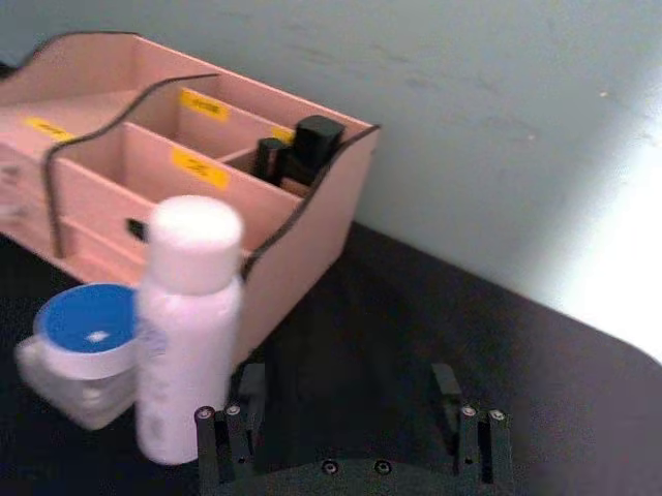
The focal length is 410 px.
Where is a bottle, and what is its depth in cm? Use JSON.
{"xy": [189, 289], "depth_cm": 15.4}
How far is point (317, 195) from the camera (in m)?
0.271
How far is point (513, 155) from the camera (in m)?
0.399
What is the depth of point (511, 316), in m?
0.401
